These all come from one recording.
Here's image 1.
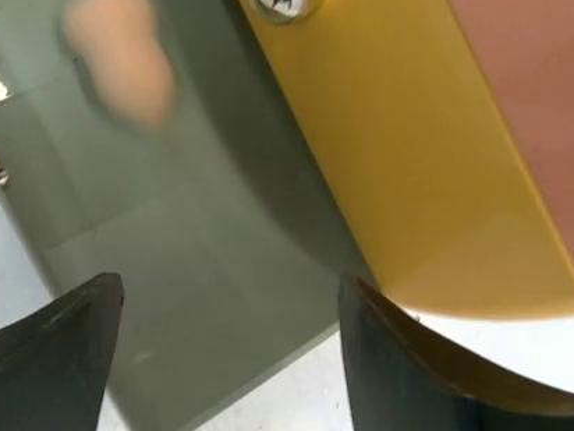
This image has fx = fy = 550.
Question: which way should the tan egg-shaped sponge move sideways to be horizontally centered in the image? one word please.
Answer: right

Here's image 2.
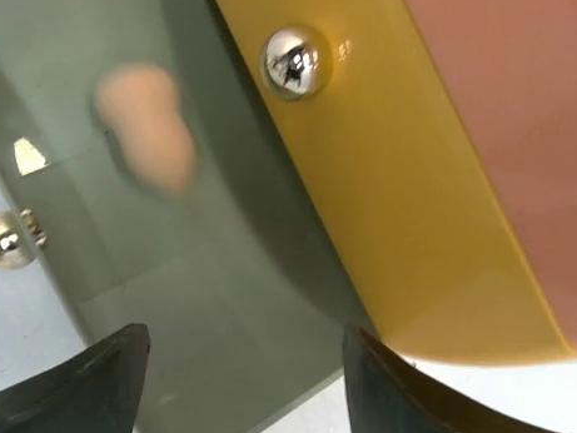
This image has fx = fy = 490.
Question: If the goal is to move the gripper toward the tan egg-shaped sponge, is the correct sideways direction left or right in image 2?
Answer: left

